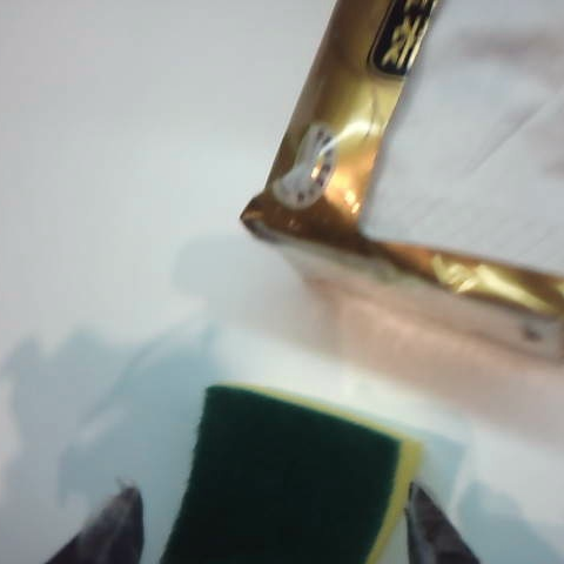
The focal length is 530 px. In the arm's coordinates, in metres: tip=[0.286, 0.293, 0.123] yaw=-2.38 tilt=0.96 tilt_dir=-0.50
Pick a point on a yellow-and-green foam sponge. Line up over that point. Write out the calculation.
Yellow-and-green foam sponge: at (291, 482)
Going straight down, the gripper lands at: (383, 484)
Offset right in the image ≈ -0.028 m
Offset up in the image ≈ -0.001 m
Image right, in the arm's axes = (cos(yaw), sin(yaw)) = (cos(-2.38), sin(-2.38)) = (-0.724, -0.690)
Image up, in the arm's axes = (-sin(yaw), cos(yaw)) = (0.690, -0.724)
Move = offset right × image right + offset up × image up = -0.028 × (-0.724, -0.690) + (-0.001) × (0.690, -0.724) = (0.020, 0.020) m
Target = tip + move = (0.286, 0.293) + (0.020, 0.020) = (0.306, 0.313) m
Length of the move = √(0.020² + 0.020²) = 0.028 m
Already lined up (within 0.02 m)? 0.028 ≥ 0.02, so no
